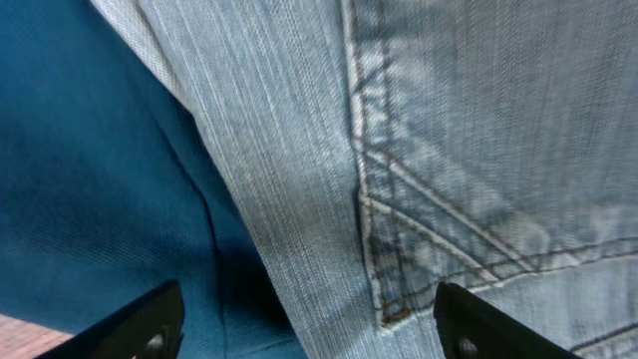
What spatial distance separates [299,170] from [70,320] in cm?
9.8

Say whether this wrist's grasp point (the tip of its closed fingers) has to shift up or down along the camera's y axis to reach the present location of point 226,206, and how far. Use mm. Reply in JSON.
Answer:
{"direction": "up", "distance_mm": 26}

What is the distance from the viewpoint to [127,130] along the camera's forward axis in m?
0.088

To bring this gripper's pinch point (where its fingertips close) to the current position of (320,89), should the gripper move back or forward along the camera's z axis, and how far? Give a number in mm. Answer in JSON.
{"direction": "back", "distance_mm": 17}

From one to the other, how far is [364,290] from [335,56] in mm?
67

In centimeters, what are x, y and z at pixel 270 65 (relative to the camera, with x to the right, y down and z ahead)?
(-1.1, -2.6, 7.5)

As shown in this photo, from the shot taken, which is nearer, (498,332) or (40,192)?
(498,332)

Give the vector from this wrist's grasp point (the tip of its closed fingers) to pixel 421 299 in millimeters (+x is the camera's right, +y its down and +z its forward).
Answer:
(33, 3, 5)

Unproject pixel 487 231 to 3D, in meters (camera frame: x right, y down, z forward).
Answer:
(0.049, 0.015, 0.092)

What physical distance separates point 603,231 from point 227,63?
0.373 ft

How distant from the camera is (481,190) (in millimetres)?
89

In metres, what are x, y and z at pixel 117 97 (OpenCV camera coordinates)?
(-0.053, -0.021, 0.085)

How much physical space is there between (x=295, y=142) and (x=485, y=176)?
0.052m

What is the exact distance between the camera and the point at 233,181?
86 millimetres

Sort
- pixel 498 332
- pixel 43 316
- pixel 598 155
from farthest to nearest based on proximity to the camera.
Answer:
1. pixel 43 316
2. pixel 598 155
3. pixel 498 332

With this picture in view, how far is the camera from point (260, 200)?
3.47 inches

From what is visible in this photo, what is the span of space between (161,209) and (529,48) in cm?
10.8

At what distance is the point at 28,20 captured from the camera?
7.6 cm

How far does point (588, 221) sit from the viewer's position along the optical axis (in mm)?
92

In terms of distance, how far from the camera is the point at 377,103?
7.9 centimetres

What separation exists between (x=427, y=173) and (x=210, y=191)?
0.063 meters

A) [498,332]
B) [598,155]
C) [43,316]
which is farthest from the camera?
[43,316]

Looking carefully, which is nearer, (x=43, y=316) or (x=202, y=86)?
(x=202, y=86)

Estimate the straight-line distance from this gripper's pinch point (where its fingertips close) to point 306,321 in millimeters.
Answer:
12

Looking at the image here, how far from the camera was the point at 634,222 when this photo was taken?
0.301ft

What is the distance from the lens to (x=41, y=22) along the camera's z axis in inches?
3.02

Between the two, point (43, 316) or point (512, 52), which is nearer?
point (512, 52)
